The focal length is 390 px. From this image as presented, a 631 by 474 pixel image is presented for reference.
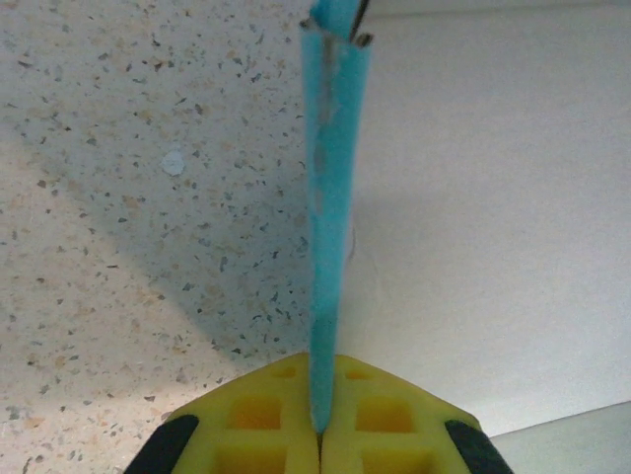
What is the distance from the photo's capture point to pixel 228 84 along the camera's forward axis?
129mm

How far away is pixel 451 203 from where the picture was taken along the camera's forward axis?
0.138m

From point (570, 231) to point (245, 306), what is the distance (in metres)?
0.125

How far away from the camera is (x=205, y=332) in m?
0.126

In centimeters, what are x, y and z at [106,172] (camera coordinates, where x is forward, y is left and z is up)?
(12.2, 6.7, 2.0)

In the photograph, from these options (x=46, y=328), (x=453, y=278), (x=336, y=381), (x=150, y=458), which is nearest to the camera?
(x=150, y=458)

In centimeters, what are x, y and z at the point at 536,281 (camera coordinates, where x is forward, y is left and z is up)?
(14.4, -8.4, -1.7)

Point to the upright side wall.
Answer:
[330,197]

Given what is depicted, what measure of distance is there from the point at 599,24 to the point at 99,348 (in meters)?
0.220

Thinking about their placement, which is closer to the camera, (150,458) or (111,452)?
(150,458)

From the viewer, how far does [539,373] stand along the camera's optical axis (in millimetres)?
145

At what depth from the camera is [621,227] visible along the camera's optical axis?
15.0 centimetres

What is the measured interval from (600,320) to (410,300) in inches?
3.18

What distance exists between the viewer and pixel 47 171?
119 millimetres

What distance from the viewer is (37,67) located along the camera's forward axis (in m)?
0.119

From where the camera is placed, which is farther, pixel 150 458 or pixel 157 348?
pixel 157 348

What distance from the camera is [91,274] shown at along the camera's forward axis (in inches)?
4.75

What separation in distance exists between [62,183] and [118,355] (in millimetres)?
57
